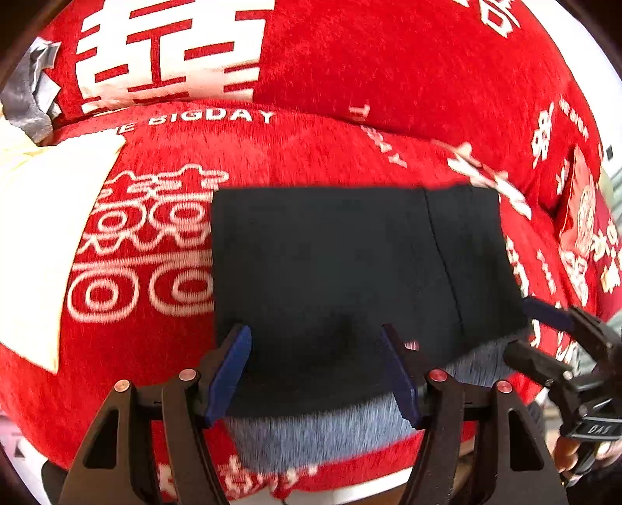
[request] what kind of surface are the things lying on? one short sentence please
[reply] they're lying on soft, fuzzy red fabric with pale printed patterns and lettering.
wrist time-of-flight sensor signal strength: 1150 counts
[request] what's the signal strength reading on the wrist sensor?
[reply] 1150 counts
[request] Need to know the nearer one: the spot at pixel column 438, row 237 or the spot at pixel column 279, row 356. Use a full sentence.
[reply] Of the spot at pixel column 438, row 237 and the spot at pixel column 279, row 356, the shallower in depth is the spot at pixel column 279, row 356.
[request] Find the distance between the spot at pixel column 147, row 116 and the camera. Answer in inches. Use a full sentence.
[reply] The spot at pixel column 147, row 116 lies at roughly 10 inches from the camera.
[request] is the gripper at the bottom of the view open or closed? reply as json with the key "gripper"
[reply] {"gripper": "open"}
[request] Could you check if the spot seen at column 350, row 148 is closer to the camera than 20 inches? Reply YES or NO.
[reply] YES
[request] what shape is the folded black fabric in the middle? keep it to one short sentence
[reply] it's roughly rectangular.
